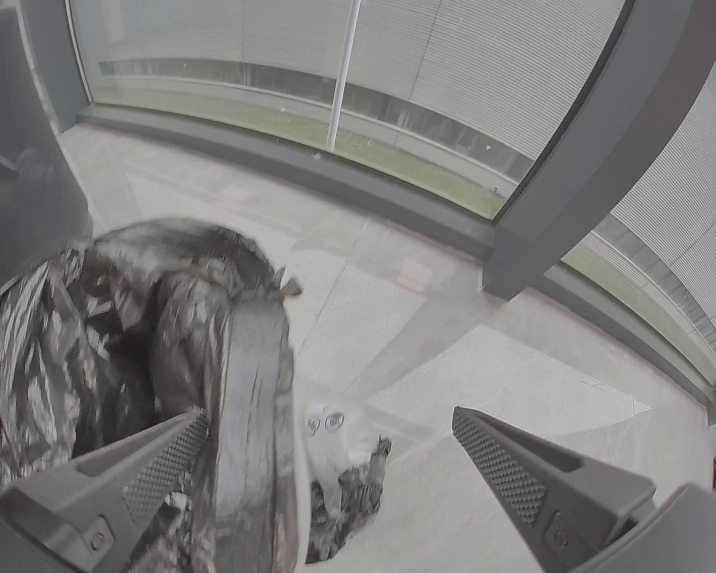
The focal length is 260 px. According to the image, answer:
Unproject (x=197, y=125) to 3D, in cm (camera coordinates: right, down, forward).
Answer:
(-41.2, -42.7, 53.8)

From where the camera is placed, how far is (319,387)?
0.333 meters

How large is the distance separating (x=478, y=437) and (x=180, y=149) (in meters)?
0.789

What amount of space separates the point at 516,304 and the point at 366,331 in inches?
13.31

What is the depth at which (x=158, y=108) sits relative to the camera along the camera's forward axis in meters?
0.551

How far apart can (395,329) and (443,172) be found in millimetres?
332

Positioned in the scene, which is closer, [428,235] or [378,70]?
[378,70]

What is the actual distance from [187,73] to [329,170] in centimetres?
48.7

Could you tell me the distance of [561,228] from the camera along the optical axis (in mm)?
344

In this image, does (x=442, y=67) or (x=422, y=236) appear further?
(x=422, y=236)

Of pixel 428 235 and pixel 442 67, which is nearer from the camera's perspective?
pixel 442 67

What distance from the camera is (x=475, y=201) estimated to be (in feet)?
1.699

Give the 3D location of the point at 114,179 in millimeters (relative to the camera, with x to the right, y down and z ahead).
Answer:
(-571, -256, 430)

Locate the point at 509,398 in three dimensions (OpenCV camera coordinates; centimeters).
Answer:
(25.5, 18.5, 39.1)

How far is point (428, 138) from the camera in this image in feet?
1.511

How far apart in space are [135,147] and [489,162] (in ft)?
2.876

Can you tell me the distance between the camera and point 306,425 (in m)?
0.290

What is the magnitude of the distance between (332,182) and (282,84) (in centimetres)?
24.8

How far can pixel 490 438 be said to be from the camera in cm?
7.2

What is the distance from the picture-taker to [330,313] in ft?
1.299

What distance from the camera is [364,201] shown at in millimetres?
527
